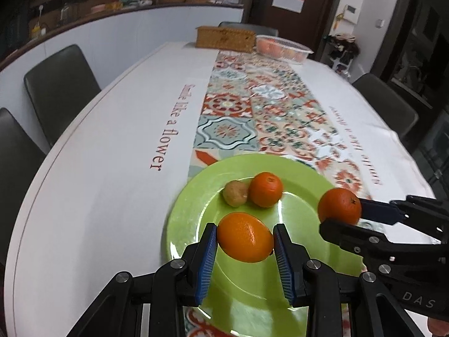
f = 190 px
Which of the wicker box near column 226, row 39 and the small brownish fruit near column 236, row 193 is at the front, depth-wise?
I'd say the small brownish fruit.
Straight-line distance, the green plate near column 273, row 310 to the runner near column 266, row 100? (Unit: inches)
Straight line: 15.6 in.
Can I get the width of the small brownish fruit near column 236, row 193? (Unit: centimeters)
2.8 cm or so.
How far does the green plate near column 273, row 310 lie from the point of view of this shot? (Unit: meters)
About 0.143 m from the camera.
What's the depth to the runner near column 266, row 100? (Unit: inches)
Roughly 15.8 in from the viewpoint.
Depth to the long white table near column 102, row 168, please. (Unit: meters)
Looks like 0.217 m.
